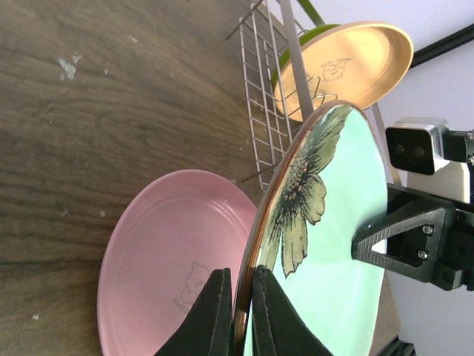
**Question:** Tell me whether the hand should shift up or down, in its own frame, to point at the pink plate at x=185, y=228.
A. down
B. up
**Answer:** A.

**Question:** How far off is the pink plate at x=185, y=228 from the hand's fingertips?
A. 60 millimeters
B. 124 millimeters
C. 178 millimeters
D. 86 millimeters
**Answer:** C.

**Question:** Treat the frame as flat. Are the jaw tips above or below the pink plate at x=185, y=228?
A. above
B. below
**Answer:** B.

